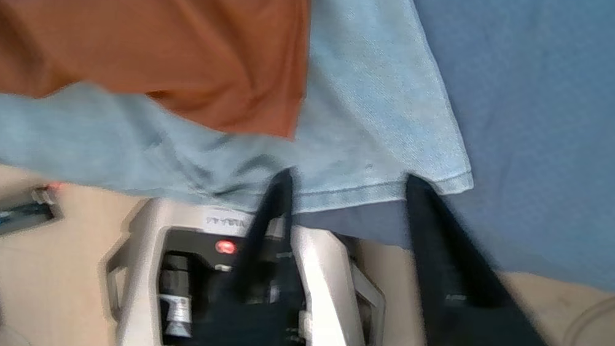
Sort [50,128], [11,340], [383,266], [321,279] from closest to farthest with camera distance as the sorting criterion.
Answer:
[50,128]
[321,279]
[383,266]
[11,340]

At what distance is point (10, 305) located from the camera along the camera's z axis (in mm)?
1350

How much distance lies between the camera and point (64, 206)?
121.7 cm

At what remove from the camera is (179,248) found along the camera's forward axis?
2.713 ft

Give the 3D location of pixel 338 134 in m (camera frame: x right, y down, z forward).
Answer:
(0.025, -0.031, 0.322)

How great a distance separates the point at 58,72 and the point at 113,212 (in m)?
0.96

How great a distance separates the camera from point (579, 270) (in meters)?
0.33

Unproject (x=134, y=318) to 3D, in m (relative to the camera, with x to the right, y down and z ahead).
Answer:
(-0.382, 0.323, 0.876)

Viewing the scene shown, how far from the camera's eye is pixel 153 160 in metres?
0.36

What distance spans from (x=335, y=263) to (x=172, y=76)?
0.51 metres

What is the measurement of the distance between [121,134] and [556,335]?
974mm

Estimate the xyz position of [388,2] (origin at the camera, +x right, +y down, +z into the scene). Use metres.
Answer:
(0.059, -0.123, 0.288)

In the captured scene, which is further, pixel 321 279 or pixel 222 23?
pixel 321 279

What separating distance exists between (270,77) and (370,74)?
0.246ft

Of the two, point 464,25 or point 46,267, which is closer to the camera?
point 464,25

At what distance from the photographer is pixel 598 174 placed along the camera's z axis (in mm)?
292

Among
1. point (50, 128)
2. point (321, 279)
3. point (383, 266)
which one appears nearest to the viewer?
point (50, 128)

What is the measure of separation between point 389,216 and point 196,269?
614 mm

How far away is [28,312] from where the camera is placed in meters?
1.34

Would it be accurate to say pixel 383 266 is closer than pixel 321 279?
No

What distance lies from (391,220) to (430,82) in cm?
12.6

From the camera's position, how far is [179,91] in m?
0.30

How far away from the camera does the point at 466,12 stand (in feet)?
0.93
